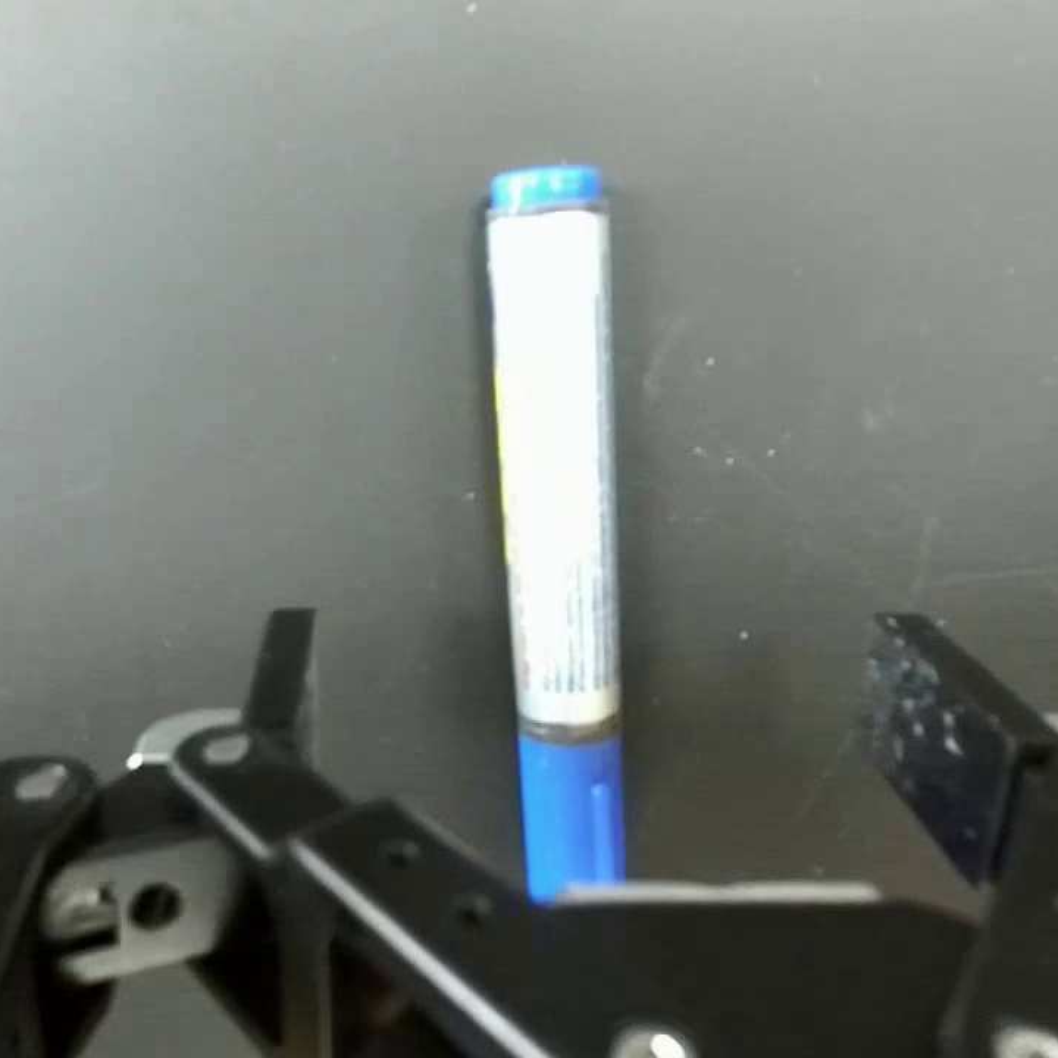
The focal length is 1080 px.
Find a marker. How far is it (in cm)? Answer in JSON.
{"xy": [554, 456], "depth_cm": 17.6}
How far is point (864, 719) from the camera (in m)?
0.165
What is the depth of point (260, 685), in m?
0.136
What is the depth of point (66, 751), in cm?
20.5
